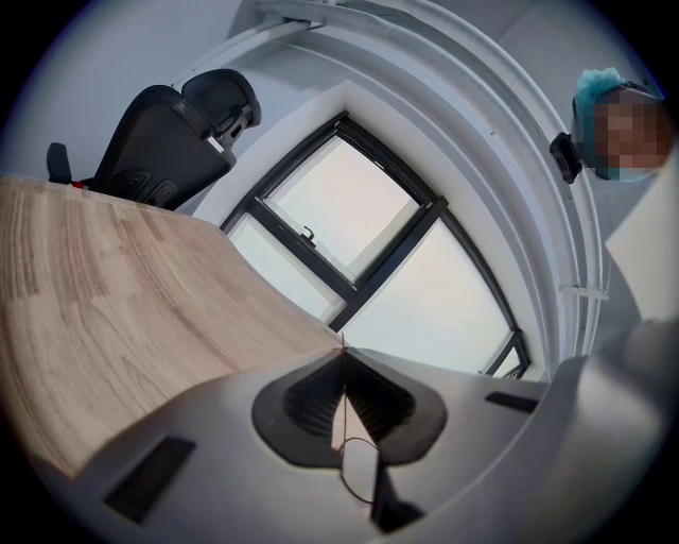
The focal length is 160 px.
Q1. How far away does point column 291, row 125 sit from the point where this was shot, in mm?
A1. 633 millimeters

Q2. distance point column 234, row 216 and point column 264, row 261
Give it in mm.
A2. 322 millimeters

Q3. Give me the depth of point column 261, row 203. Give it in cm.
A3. 84.5 centimeters

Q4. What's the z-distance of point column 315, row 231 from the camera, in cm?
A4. 95.0 centimeters

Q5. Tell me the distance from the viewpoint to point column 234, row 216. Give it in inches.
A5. 31.5 inches

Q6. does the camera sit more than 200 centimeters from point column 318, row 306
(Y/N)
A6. N

